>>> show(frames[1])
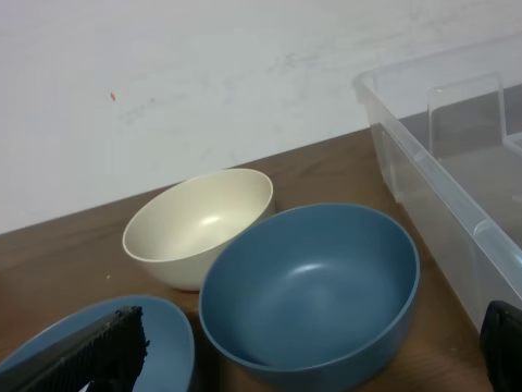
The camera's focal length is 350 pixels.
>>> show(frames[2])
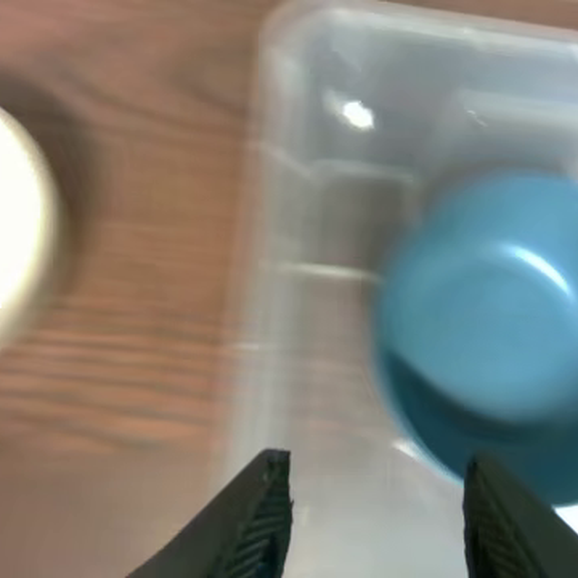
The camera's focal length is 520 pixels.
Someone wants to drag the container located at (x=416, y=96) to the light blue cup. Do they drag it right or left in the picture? right
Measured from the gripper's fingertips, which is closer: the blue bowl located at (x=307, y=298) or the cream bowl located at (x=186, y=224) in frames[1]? the blue bowl
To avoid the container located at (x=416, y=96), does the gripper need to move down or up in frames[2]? down
